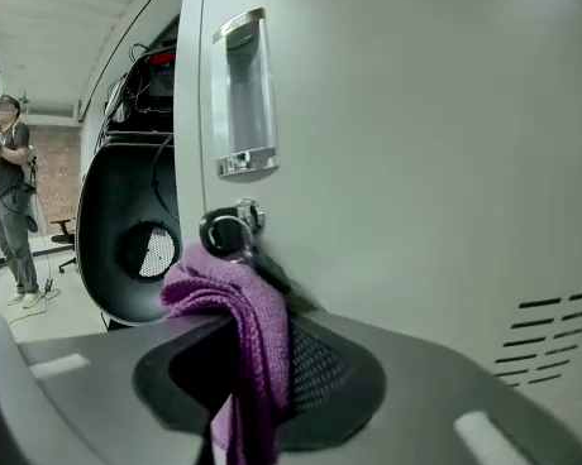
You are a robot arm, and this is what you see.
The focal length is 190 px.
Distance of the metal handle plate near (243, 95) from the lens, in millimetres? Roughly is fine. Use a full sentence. The distance from the camera to the metal handle plate near (243, 95) is 94 mm.
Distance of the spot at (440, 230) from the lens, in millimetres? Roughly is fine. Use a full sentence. The distance from the camera to the spot at (440, 230) is 73 mm.
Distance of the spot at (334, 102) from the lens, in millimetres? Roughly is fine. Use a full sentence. The distance from the camera to the spot at (334, 102) is 77 mm.
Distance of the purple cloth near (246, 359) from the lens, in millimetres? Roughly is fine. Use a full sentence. The distance from the camera to the purple cloth near (246, 359) is 86 mm.
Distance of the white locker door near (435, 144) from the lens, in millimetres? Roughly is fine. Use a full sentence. The distance from the camera to the white locker door near (435, 144) is 66 mm.
